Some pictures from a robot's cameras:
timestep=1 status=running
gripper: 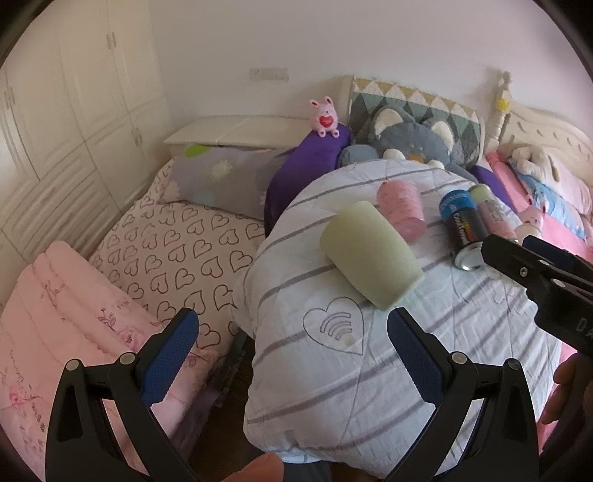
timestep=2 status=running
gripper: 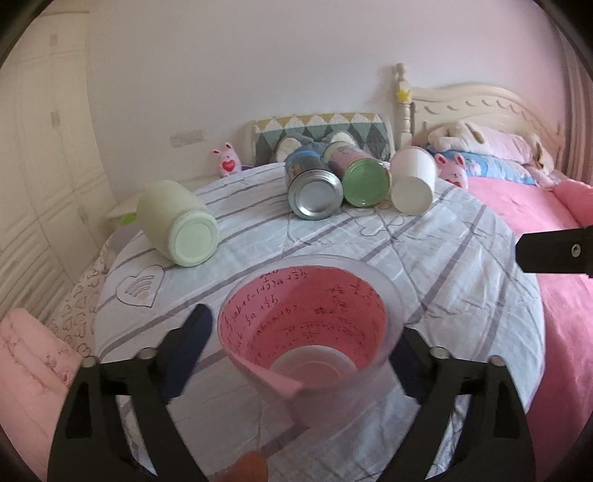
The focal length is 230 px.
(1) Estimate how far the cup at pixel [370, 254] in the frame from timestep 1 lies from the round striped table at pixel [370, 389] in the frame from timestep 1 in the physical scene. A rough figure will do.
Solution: 13 centimetres
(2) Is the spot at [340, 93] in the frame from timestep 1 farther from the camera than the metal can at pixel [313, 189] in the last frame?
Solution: yes
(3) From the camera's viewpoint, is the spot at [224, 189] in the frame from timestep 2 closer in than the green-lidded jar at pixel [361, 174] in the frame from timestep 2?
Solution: no
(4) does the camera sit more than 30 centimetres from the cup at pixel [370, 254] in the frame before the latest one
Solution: no
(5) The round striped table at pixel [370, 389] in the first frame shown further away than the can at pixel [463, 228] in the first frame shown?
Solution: no
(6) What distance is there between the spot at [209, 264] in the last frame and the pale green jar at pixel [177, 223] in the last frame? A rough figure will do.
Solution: 5 centimetres
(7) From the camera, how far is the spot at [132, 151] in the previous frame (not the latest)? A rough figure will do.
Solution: 128 centimetres
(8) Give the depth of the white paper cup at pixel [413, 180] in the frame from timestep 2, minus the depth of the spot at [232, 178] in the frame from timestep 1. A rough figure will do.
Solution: -71 centimetres
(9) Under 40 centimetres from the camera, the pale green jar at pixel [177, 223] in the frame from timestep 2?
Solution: yes
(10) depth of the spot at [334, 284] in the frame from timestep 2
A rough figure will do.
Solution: 10 centimetres
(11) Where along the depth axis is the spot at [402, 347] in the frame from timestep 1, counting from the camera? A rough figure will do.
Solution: 9 centimetres
